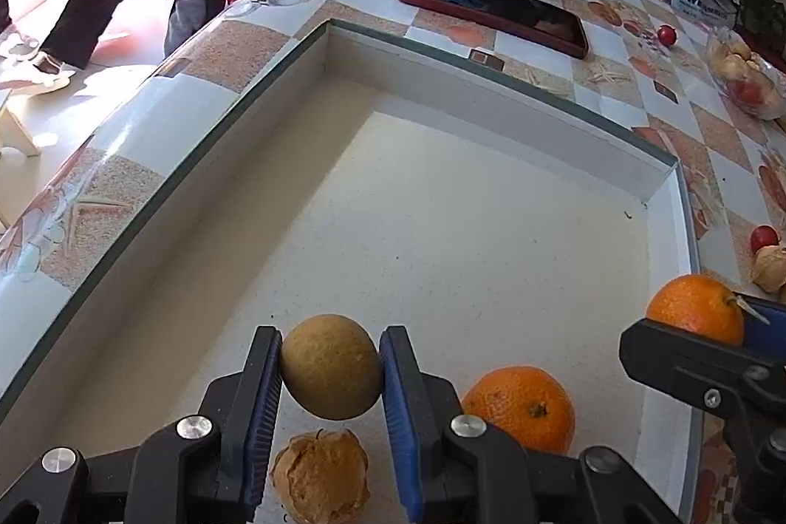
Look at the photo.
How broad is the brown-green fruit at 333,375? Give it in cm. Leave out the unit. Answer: 2.4
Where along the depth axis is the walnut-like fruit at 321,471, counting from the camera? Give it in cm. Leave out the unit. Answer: 10.6
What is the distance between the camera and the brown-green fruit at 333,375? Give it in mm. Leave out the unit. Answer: 102
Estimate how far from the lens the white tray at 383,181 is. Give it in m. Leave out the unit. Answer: 0.202
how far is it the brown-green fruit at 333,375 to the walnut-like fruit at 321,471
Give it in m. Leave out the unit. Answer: 0.030
